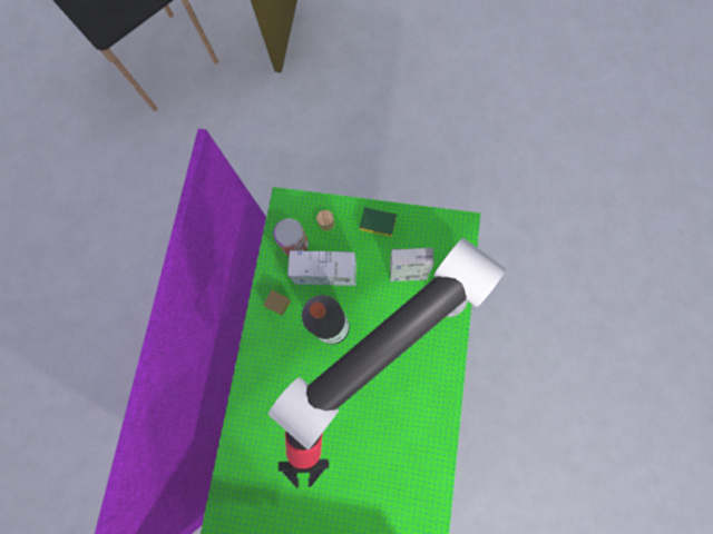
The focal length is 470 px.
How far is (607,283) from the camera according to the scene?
1.98 metres

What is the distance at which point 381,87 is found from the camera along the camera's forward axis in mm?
2257

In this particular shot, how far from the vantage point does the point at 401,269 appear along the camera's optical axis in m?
1.12

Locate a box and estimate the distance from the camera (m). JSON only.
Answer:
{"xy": [411, 264], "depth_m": 1.073}

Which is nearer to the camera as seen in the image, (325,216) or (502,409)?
(325,216)

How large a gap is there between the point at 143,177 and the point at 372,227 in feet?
4.74

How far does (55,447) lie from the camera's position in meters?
1.93

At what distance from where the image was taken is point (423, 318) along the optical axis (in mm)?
700

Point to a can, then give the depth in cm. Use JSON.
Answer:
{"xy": [291, 236], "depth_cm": 117.6}

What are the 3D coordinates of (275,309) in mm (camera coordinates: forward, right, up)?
(1209, -207, -110)

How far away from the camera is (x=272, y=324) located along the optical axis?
123.7cm

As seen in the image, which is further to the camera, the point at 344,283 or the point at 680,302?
the point at 680,302

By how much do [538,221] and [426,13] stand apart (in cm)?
118.9

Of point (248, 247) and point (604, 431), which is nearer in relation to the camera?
point (248, 247)

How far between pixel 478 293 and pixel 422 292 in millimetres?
82

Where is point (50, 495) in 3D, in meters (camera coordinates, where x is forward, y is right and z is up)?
(1.891, -1.227, -0.919)

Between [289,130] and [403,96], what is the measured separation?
56.9 centimetres

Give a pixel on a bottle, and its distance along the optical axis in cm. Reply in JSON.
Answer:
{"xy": [325, 319], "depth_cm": 95.4}

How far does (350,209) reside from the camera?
130.2 centimetres

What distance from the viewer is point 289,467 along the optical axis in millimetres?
861
